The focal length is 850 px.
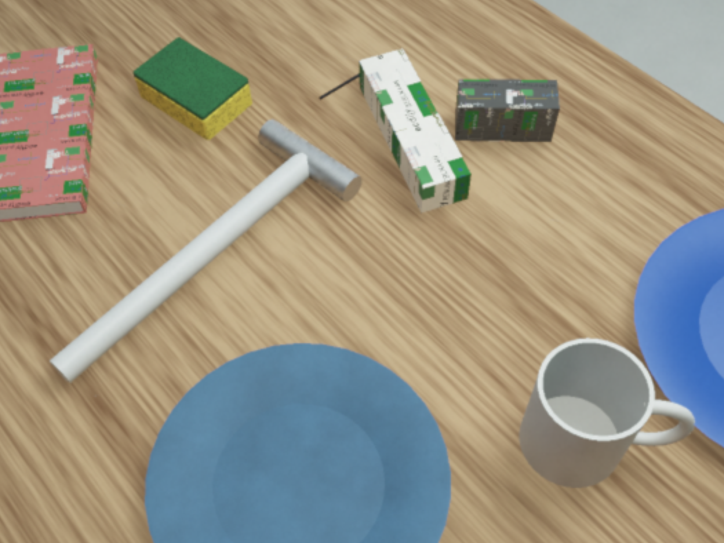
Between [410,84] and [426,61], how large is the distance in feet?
0.27

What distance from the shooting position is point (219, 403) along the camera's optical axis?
669 millimetres

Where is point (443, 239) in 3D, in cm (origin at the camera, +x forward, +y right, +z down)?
(77.0, 7.2, -2.9)

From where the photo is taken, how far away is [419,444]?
25.40 inches

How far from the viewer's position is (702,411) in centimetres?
65.8

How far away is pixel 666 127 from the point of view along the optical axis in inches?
33.03

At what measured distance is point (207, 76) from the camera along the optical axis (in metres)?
0.84

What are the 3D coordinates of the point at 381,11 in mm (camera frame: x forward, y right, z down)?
(942, 20, -280)

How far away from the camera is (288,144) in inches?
31.64

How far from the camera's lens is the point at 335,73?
891 mm

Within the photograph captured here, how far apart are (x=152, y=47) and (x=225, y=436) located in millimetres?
467

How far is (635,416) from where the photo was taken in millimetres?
614

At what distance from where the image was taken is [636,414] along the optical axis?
61.1 cm

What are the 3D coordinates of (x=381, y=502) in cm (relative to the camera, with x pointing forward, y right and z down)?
(62.9, 1.4, 17.3)
